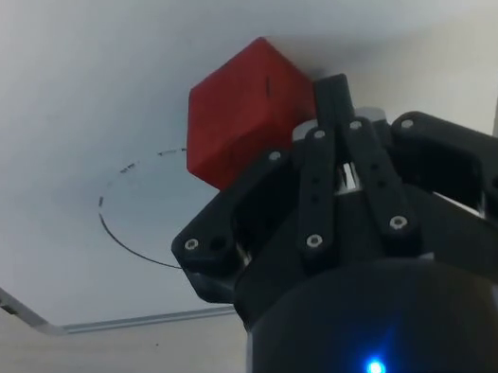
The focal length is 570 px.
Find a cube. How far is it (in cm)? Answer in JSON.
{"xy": [251, 120], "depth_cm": 24.2}
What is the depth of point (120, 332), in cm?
55.8
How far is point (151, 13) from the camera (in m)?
0.247
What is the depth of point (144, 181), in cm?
34.4
